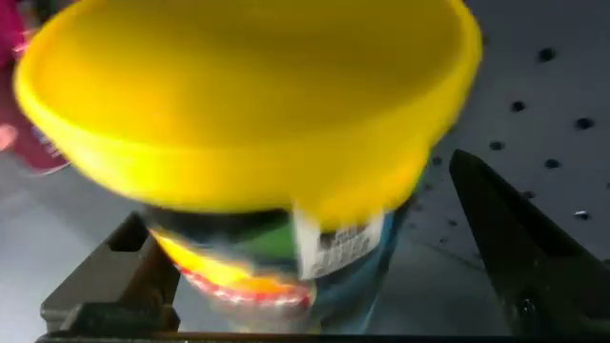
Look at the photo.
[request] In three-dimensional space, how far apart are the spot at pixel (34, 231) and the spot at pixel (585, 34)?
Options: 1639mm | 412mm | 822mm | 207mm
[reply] 412mm
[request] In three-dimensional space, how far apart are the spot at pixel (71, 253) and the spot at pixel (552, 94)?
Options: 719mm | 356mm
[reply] 356mm
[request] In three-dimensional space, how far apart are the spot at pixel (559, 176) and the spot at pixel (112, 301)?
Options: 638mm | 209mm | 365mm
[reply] 209mm
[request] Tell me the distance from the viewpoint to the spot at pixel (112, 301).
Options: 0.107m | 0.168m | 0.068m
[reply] 0.068m
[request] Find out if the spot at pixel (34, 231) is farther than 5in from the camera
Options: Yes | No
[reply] Yes
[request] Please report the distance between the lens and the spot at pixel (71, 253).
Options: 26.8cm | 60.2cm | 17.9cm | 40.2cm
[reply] 26.8cm
